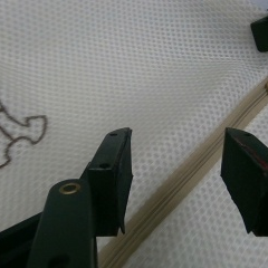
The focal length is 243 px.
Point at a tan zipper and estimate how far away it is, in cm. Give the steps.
Position in the image: (197, 172)
Edges: (183, 162), (201, 179)
Size in the image = sqrt((201 - 183)^2 + (179 - 162)^2) = 25 px
Real size ≈ 1.5 cm
Depth = focal length * real size / size in the image = 243 * 1.5 / 25 = 14.6 cm
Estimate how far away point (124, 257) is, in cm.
10.9
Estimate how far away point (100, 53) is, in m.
0.194
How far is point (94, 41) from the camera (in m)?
0.195
